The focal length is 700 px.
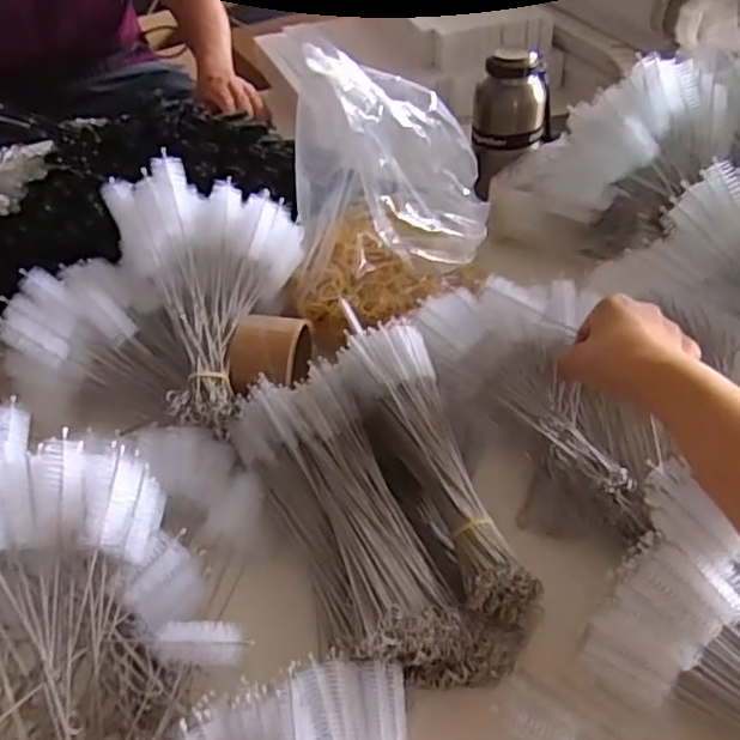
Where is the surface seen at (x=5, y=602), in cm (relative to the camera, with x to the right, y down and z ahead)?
(-21.0, 13.4, 40.5)

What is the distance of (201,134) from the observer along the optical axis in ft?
2.162

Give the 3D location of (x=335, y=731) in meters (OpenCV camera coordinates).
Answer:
(-0.018, 0.192, 0.375)

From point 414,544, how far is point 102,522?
7.62 inches

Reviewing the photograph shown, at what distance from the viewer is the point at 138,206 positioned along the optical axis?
1.818 ft

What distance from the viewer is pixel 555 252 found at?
719 millimetres

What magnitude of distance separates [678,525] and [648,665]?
0.080 meters

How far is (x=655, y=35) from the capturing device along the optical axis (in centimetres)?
88.0

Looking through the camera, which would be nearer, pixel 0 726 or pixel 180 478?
pixel 0 726

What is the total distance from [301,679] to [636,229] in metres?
0.522

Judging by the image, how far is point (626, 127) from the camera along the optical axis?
1.961 feet

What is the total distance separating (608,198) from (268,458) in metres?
0.402

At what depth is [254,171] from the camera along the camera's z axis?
0.681 m

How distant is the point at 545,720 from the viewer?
1.314ft

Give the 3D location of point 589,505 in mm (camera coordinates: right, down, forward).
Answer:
(155, 96, 498)

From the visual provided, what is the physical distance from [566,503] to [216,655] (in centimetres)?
26.2

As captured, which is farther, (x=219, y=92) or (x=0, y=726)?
(x=219, y=92)

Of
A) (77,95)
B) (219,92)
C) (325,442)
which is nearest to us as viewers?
(325,442)

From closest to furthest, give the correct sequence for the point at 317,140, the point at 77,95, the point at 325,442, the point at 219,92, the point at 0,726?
the point at 0,726, the point at 325,442, the point at 317,140, the point at 219,92, the point at 77,95

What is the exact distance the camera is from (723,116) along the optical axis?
64.1 centimetres

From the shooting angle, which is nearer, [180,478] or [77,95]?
[180,478]

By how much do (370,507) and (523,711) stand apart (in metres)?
0.151

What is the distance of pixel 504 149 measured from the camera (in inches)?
29.98
